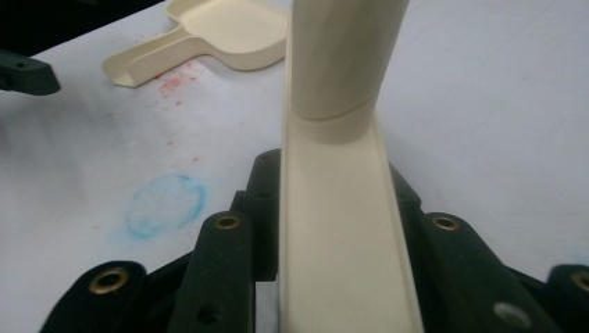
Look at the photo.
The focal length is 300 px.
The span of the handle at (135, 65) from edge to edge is 3 cm.
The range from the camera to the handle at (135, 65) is 26 cm.
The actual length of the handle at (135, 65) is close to 9 cm.
